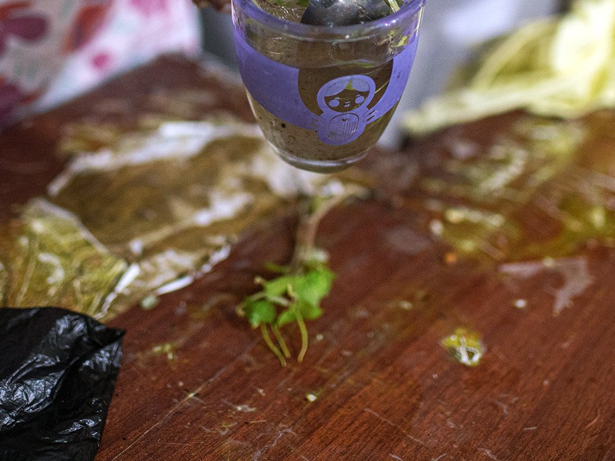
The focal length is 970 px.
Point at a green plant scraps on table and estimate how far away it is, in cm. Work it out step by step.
Position in the image: (293, 285)
Edge pixels: (270, 349), (329, 197)
Apparent span = √((329 − 270)² + (349 − 197)²) = 163 px
Physical span ≈ 7.2 cm
Distance from the camera = focal length × physical span ÷ apparent span = 970 × 7.2 ÷ 163 = 42.8 cm
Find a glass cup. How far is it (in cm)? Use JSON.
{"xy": [324, 61], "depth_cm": 36.0}
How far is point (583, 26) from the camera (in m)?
0.615
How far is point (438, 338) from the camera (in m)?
0.425
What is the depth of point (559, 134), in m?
0.564
